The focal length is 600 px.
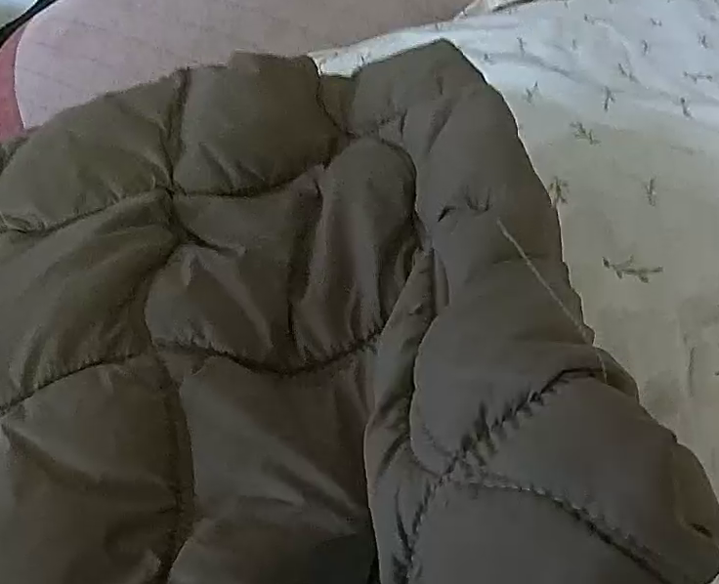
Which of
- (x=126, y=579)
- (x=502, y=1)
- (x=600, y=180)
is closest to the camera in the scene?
(x=126, y=579)

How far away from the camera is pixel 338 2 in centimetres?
57.3

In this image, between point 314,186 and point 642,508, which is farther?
point 314,186

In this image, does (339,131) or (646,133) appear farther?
(646,133)

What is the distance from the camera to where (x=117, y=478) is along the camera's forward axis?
136 millimetres

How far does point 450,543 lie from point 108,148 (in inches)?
8.57

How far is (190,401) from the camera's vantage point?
15.1 centimetres

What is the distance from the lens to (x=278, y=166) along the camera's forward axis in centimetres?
21.5

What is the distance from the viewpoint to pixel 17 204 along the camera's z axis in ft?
0.746

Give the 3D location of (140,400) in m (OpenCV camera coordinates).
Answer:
(-0.059, 0.027, 0.151)

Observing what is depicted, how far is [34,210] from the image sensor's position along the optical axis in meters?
0.221

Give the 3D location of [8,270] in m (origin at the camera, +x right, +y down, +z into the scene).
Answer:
(-0.133, -0.010, 0.197)

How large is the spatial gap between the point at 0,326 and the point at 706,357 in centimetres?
24.5

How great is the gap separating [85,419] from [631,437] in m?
0.135

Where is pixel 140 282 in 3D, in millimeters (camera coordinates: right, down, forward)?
(-69, -4, 178)

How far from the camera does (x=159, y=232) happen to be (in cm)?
19.2

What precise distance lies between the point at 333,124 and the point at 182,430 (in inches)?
5.49

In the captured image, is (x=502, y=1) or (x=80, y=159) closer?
(x=80, y=159)

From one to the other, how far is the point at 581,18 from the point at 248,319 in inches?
17.78

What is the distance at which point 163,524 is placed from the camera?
0.133 meters

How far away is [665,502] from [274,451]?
97 mm

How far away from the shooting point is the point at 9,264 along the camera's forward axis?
20.0 centimetres

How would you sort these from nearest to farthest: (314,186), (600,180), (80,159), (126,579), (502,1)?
(126,579)
(314,186)
(80,159)
(600,180)
(502,1)
